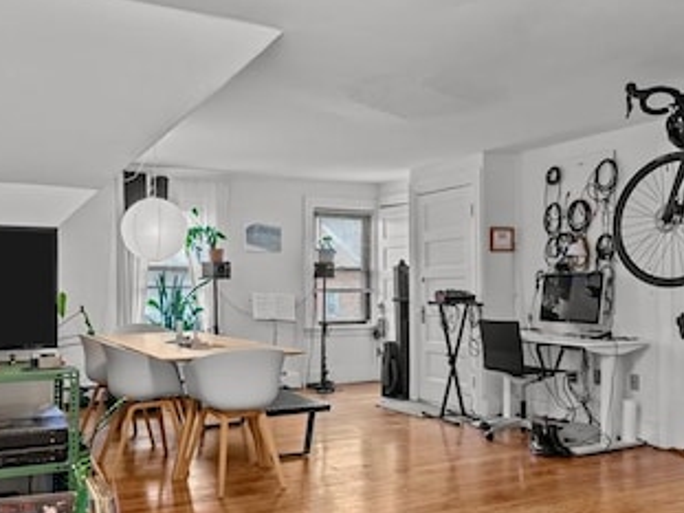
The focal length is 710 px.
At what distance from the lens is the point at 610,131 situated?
5435 millimetres

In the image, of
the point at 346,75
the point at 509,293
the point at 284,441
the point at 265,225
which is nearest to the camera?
the point at 346,75

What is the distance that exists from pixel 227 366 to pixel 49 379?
1.05 metres

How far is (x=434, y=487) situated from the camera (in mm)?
3964

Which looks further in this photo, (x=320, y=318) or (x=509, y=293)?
(x=320, y=318)

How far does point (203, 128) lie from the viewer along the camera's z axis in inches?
201

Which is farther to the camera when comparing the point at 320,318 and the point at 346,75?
the point at 320,318

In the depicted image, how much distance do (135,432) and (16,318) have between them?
2.33 meters

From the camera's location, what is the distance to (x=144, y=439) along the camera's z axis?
16.8ft

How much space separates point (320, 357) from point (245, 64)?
16.3ft

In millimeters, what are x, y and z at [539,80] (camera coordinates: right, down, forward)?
(1078, -967, 4069)

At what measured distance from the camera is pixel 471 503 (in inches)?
146

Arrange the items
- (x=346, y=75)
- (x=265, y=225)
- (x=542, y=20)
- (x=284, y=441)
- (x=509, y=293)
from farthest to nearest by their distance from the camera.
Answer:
(x=265, y=225)
(x=509, y=293)
(x=284, y=441)
(x=346, y=75)
(x=542, y=20)

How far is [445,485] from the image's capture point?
13.2ft

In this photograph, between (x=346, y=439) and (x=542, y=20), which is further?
(x=346, y=439)

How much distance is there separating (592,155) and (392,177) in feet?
8.41

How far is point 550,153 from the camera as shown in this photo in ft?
19.7

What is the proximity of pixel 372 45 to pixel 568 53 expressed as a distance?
99cm

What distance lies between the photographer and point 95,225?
6239mm

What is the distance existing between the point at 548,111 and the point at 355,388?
3984mm

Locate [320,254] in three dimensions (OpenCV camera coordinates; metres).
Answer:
(-0.26, -0.02, 7.89)

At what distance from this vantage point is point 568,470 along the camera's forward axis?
4.45 meters

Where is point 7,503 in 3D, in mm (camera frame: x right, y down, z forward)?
(-1268, 933, 2563)
